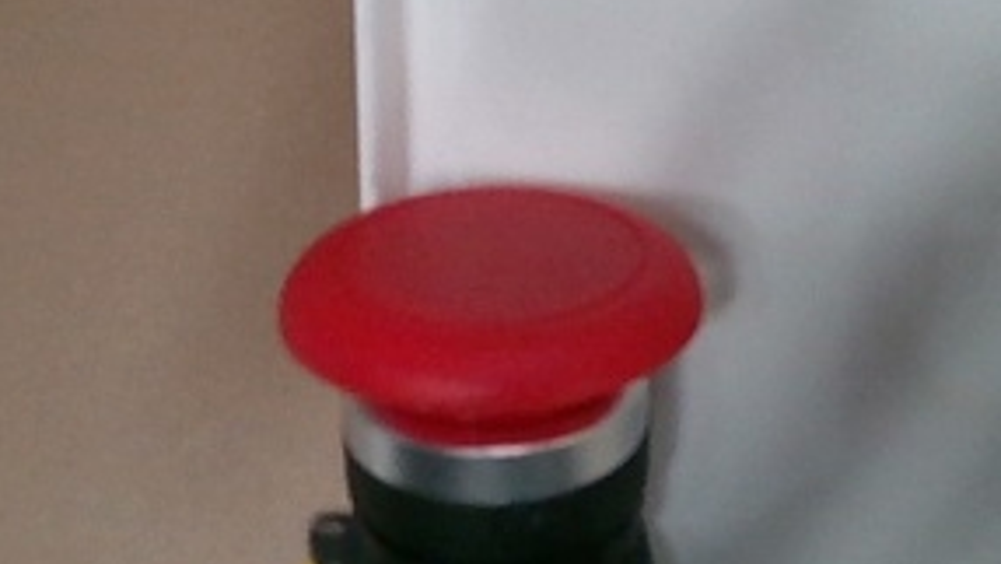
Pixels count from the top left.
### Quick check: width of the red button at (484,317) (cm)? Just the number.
3.9

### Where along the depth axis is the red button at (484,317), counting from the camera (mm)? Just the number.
121

